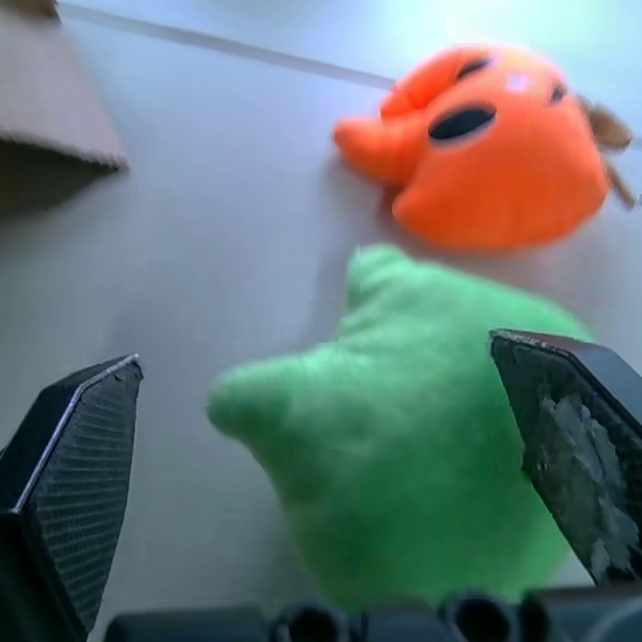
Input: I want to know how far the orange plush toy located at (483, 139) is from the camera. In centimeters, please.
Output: 16.7 centimeters
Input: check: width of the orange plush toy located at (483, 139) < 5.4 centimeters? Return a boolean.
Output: false
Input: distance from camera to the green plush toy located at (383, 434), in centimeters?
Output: 10.0 centimeters
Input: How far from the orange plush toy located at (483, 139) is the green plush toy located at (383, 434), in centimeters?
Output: 11.4 centimeters
